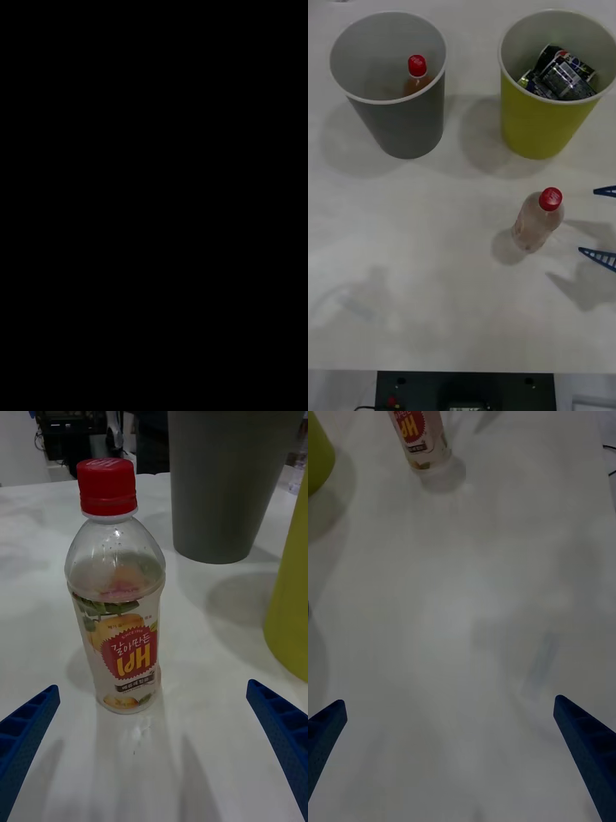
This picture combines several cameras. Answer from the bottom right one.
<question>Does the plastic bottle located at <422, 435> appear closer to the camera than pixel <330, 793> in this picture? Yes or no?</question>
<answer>No.</answer>
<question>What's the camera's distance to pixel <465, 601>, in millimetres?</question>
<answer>373 mm.</answer>
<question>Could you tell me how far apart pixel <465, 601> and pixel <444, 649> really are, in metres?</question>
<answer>0.067 m.</answer>
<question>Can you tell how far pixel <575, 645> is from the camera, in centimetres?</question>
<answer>33.1 cm.</answer>
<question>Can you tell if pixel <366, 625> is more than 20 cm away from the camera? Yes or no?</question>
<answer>Yes.</answer>
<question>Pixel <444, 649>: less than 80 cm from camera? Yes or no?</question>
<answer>Yes.</answer>
